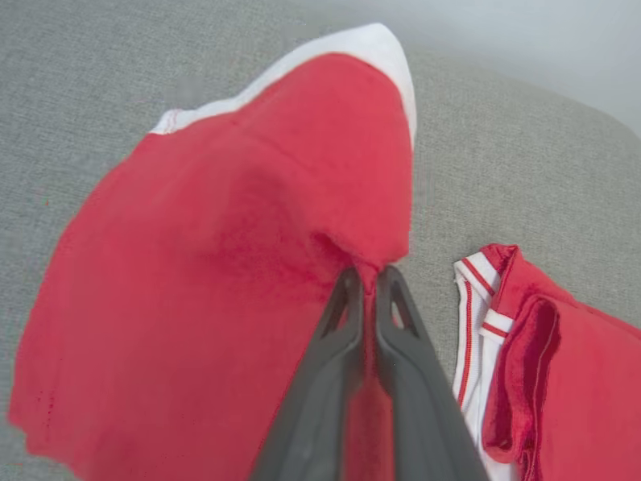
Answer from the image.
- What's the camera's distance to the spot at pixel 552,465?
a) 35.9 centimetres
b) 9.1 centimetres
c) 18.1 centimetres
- c
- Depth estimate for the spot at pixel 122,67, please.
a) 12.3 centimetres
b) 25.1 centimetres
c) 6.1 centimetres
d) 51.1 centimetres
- b
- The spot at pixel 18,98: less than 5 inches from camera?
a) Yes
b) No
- b
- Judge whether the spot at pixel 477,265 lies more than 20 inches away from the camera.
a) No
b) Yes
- a
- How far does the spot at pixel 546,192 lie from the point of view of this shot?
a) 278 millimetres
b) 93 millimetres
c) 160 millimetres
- a
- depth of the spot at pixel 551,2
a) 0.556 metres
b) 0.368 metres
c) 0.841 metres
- b
